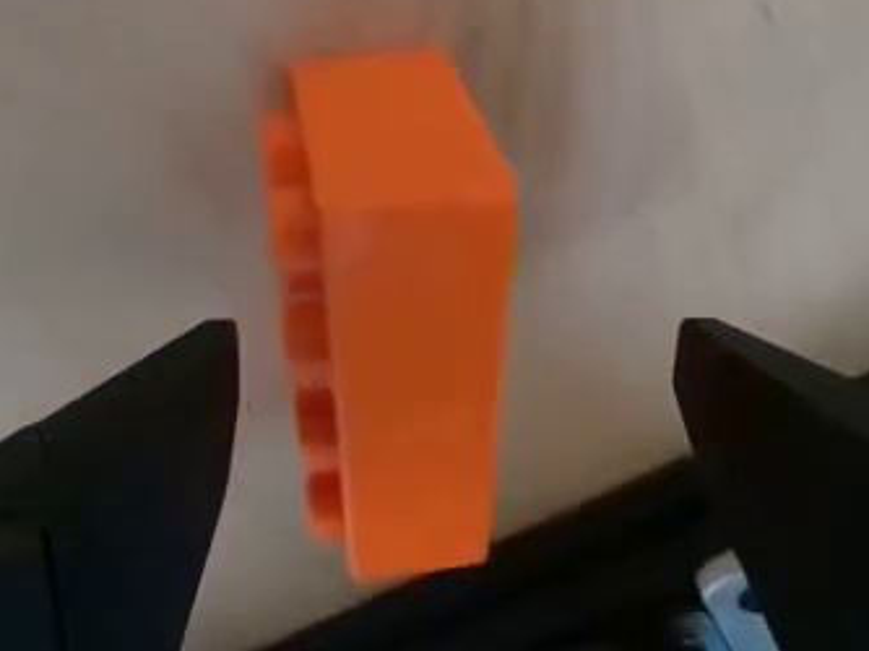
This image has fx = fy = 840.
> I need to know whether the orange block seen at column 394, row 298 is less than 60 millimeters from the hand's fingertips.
Yes.
